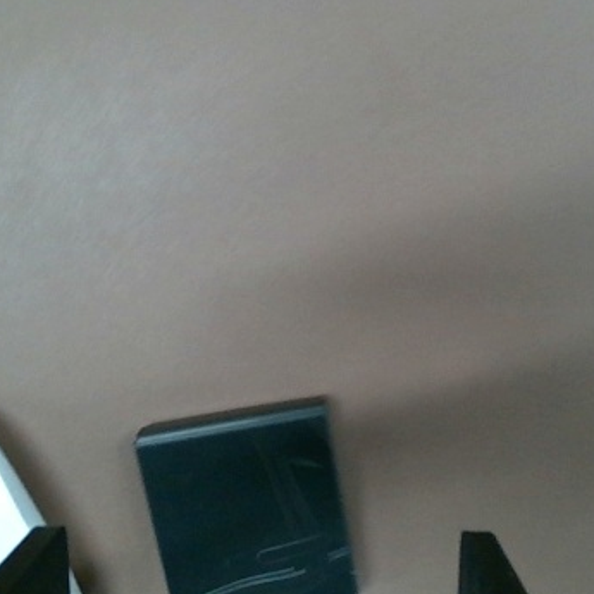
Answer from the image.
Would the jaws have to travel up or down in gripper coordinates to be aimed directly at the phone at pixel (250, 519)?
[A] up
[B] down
[B] down
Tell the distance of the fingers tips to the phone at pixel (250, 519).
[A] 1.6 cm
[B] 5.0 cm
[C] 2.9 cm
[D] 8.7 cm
[D] 8.7 cm
